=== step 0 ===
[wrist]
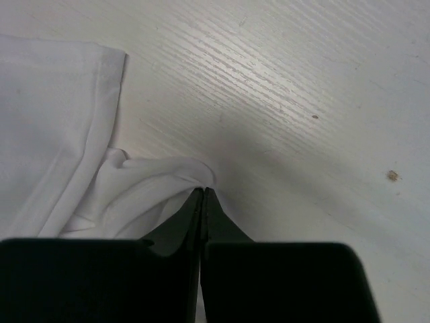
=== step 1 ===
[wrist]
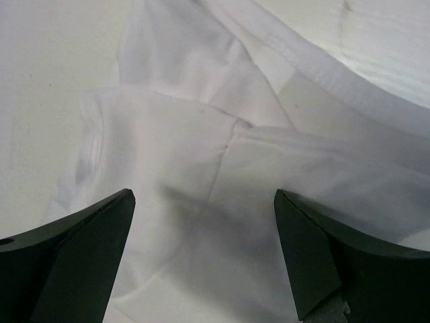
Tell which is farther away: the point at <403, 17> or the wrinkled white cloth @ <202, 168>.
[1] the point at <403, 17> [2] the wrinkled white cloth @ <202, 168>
2
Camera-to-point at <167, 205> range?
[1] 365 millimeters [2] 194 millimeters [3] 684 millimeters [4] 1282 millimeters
2
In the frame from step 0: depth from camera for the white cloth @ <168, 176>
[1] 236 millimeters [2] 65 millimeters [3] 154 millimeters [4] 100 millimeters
3
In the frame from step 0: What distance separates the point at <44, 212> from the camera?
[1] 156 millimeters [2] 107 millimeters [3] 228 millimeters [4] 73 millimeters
1
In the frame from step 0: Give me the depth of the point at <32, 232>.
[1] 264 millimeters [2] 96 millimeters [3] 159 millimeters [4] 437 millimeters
3
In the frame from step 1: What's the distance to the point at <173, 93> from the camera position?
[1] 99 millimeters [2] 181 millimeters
2
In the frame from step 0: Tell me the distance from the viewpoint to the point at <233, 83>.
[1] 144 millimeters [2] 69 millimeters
1
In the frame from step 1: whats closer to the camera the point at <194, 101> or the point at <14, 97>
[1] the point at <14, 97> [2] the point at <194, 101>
2
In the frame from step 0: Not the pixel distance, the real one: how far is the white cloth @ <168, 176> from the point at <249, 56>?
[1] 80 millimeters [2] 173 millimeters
1
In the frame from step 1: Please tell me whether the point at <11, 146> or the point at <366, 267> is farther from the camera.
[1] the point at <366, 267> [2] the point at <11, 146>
2
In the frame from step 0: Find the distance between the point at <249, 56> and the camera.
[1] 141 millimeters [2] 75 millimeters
1
